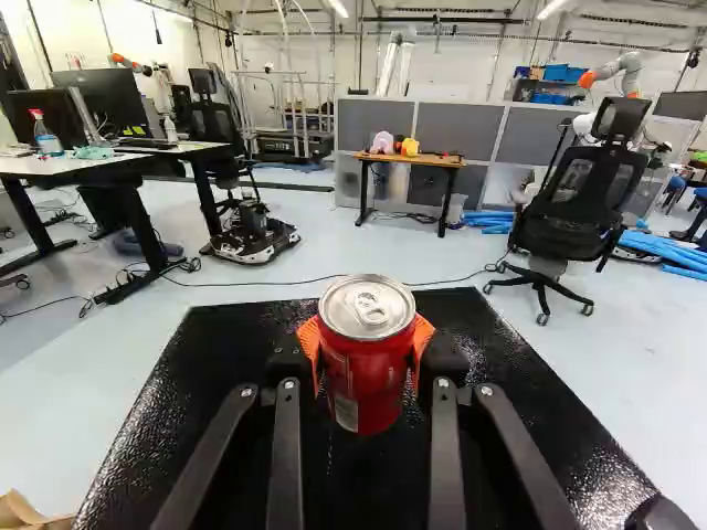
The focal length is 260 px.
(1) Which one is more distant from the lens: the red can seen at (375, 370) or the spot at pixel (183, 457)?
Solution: The spot at pixel (183, 457), I'd say.
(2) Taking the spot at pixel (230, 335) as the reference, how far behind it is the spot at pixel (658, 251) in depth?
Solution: The spot at pixel (658, 251) is farther by 77.2 inches.
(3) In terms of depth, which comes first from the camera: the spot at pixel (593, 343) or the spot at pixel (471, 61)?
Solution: Should be the spot at pixel (593, 343).
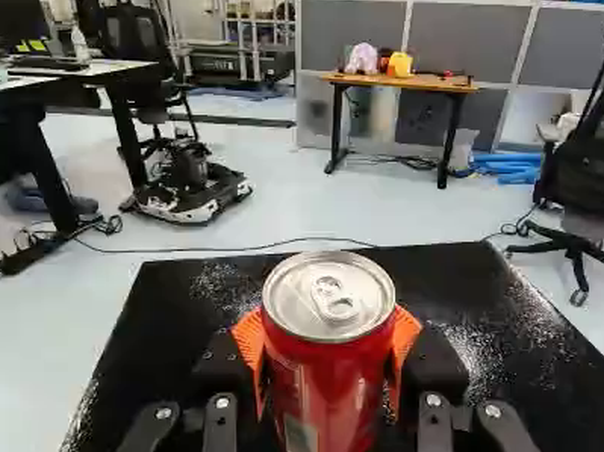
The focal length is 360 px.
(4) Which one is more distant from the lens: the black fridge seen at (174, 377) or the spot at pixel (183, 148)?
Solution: The spot at pixel (183, 148), I'd say.
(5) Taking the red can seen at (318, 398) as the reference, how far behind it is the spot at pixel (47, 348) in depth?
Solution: The spot at pixel (47, 348) is farther by 47.3 inches.
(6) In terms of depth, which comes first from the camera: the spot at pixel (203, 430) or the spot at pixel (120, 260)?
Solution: Should be the spot at pixel (203, 430).
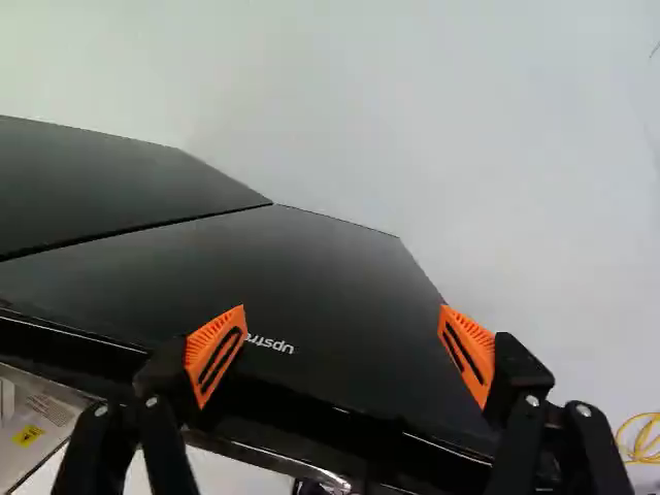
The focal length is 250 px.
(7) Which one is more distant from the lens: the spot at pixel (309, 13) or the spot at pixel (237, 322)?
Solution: The spot at pixel (309, 13), I'd say.
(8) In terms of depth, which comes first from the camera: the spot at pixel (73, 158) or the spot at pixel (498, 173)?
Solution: Should be the spot at pixel (73, 158).
